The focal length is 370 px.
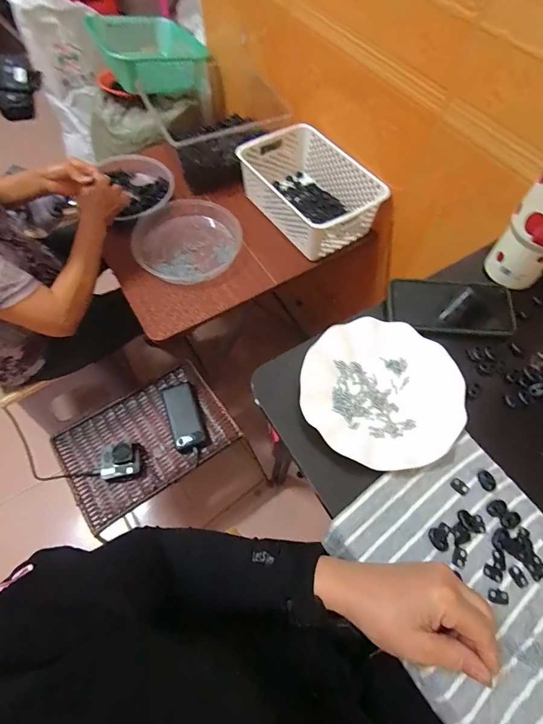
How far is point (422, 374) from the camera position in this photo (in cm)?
45.2

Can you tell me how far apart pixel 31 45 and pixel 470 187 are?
1.462 m

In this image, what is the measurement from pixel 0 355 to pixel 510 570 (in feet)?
3.023

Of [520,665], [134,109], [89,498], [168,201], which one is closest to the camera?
[520,665]

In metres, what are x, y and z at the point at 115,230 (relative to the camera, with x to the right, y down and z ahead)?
(-0.345, -0.292, 0.819)

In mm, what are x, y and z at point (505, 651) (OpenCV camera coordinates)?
(206, 256, 327)

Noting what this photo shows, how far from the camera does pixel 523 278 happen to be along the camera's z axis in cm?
50.3

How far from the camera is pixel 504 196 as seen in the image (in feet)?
1.933

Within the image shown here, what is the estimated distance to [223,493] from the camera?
1.077m

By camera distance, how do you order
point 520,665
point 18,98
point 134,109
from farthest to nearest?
point 134,109
point 18,98
point 520,665

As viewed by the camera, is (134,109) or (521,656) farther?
(134,109)

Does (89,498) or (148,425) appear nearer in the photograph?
(89,498)

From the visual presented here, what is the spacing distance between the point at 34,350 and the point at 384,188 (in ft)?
2.730

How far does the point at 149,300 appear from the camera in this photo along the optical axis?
2.574 ft

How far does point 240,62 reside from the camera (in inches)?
41.88

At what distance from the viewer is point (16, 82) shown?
531 millimetres

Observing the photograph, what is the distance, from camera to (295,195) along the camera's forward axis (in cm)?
92.7

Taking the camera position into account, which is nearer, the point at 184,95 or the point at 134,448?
the point at 134,448

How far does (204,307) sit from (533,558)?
64.1cm

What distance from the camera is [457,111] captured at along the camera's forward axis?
0.599 metres

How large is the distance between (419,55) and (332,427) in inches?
24.76

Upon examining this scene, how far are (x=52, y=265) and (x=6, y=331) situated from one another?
17.9cm

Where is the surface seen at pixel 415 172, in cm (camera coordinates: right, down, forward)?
(28.1, -37.0, 72.3)
